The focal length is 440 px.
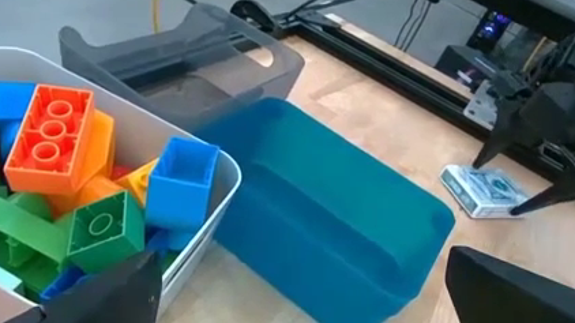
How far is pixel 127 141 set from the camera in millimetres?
298

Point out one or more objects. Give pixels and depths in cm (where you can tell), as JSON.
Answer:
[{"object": "grey bin", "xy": [190, 59], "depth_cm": 49.1}, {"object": "empty blue bin", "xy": [353, 236], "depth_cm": 38.5}, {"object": "white bin", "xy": [217, 202]}]

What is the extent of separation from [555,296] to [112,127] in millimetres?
256

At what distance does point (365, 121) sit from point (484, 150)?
14.1cm

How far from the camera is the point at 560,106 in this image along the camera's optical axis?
40.3 cm

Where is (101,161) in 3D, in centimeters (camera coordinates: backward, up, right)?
(-25.7, 0.0, -11.1)

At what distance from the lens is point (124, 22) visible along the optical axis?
241.9 centimetres

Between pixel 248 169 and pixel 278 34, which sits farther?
pixel 278 34

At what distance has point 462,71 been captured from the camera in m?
3.177

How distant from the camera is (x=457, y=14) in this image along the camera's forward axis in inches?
157.17

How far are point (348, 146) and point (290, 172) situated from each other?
64mm

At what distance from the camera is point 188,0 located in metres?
2.829

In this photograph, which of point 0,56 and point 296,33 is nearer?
point 0,56

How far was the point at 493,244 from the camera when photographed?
1.484 feet

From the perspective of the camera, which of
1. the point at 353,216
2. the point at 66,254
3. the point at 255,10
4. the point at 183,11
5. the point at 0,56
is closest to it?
the point at 66,254

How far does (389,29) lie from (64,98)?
356.5 centimetres

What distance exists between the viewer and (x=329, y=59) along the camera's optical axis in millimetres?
676

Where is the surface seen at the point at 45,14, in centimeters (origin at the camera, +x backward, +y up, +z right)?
(-219.9, 74.8, -123.0)
